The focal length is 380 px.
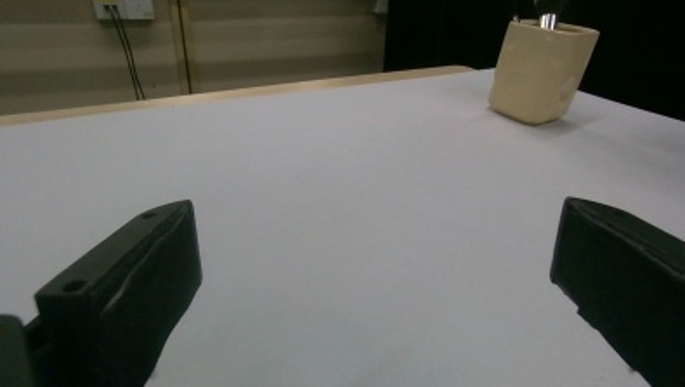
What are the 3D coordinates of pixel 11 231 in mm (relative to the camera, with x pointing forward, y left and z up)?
(234, 210, -24)

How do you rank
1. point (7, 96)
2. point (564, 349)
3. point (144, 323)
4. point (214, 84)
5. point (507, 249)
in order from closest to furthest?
point (144, 323), point (564, 349), point (507, 249), point (7, 96), point (214, 84)

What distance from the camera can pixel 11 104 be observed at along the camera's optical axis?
1.18 metres

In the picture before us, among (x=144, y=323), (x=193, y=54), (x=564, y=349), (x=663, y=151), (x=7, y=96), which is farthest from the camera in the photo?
(x=193, y=54)

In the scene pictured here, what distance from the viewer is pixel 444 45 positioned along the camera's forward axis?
1.49 meters

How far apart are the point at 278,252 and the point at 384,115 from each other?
0.27 m

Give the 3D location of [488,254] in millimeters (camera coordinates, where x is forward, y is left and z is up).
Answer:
(254, -98, -41)

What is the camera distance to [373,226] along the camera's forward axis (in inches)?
10.63

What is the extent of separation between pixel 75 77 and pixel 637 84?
1650 mm

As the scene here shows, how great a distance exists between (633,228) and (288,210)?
0.739 feet

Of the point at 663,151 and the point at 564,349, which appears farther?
the point at 663,151

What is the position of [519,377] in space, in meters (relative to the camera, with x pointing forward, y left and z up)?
(0.181, -0.085, -0.088)

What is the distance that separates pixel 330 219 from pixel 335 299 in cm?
7.4

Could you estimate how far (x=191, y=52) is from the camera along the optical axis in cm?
143.4

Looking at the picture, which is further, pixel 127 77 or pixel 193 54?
pixel 193 54

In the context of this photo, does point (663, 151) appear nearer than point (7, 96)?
Yes

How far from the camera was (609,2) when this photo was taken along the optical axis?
3.015 ft

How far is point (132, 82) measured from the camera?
1.35 m

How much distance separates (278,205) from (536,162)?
0.27 meters

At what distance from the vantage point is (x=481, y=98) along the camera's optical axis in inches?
21.34

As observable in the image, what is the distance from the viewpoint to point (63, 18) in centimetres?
114.9

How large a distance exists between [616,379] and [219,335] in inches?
7.71

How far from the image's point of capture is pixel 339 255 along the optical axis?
0.24m
